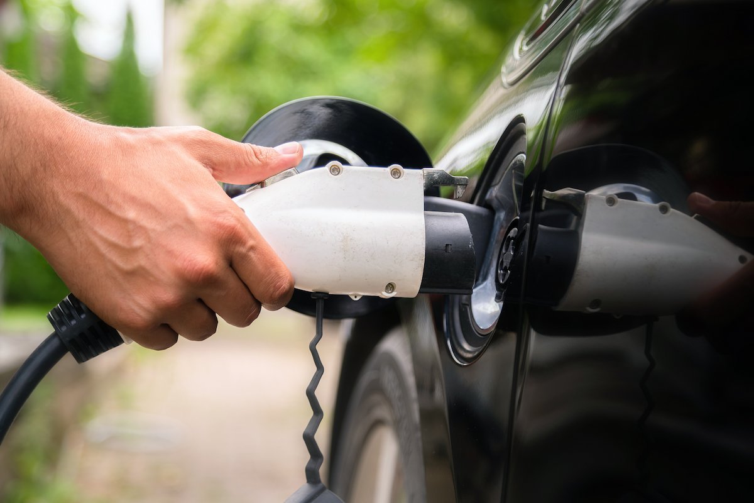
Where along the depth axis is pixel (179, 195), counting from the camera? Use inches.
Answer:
It's roughly 25.8 in from the lens.
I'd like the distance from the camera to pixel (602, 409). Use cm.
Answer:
It's 60.3 cm away.
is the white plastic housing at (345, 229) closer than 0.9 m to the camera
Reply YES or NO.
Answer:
YES
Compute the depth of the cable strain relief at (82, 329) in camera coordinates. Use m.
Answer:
Around 0.711 m.
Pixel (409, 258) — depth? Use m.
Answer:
I'd say 0.669 m.
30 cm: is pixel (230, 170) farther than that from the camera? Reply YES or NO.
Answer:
YES
